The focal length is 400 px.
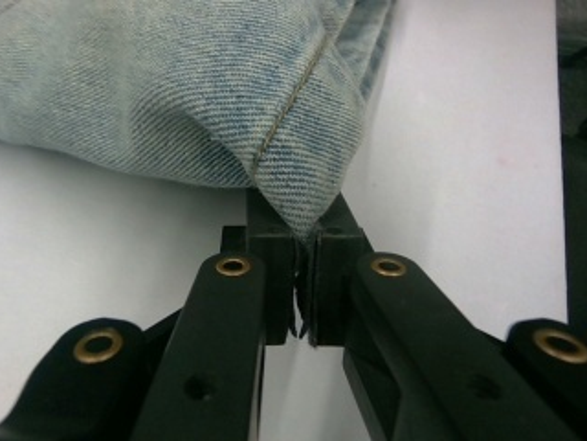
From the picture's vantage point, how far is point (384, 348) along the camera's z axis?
6.7 centimetres

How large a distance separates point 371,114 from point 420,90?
0.023 m

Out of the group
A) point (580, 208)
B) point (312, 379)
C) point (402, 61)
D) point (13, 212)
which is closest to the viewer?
point (312, 379)

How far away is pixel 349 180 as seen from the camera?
13.9cm

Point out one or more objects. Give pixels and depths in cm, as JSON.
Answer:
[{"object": "hem", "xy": [296, 199], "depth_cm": 8.9}]

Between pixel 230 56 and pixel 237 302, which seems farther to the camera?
pixel 230 56

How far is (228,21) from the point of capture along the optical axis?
9.1 centimetres

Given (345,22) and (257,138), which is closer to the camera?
(257,138)

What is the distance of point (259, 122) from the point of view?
87mm

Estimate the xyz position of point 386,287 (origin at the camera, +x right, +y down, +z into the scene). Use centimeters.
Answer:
(1.6, 1.2, 7.3)

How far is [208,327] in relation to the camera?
0.199 feet

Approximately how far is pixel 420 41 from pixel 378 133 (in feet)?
0.177

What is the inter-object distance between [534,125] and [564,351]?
111 millimetres

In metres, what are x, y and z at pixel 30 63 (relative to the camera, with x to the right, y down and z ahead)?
(-0.089, -0.053, 0.127)

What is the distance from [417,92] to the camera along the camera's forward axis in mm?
158

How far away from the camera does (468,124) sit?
0.151 metres

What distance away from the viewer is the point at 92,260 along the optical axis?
4.92 inches

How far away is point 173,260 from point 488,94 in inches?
5.18
